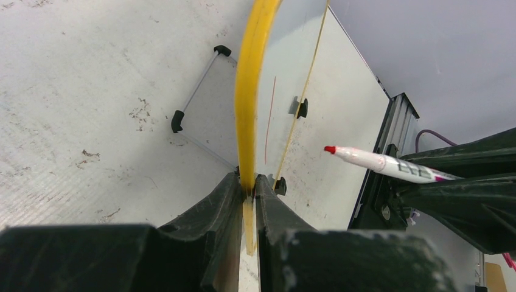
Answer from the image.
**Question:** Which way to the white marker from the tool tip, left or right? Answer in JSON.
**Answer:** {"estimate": "right"}

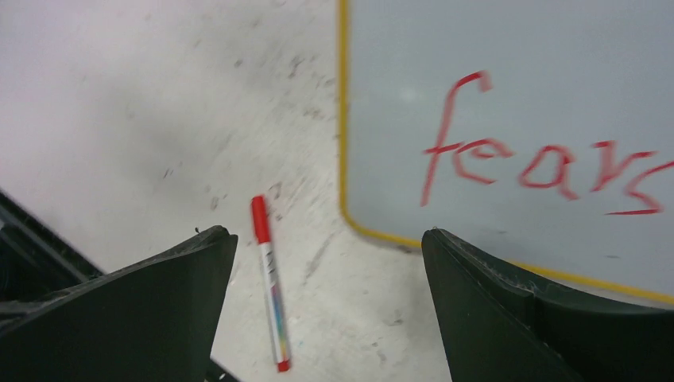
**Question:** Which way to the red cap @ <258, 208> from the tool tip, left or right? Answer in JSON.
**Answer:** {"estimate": "left"}

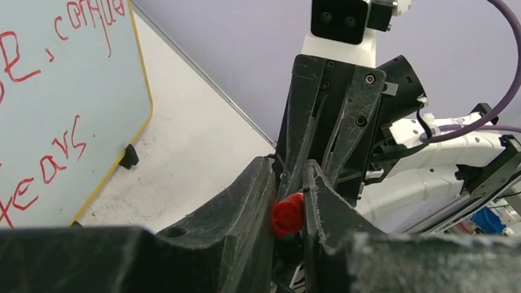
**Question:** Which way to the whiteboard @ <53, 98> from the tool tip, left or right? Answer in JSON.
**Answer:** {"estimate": "left"}

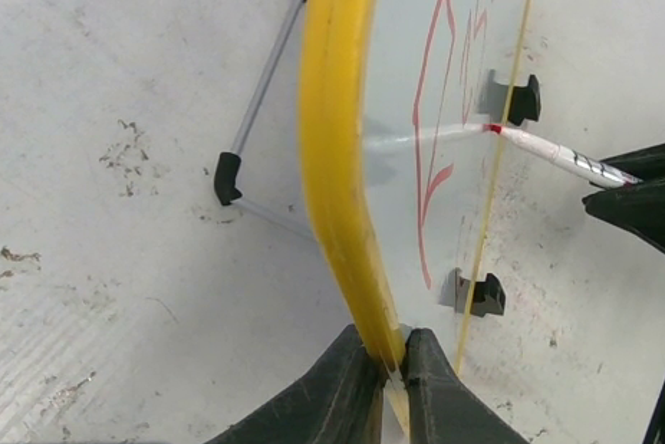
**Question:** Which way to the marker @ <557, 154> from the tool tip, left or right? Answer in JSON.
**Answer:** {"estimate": "right"}

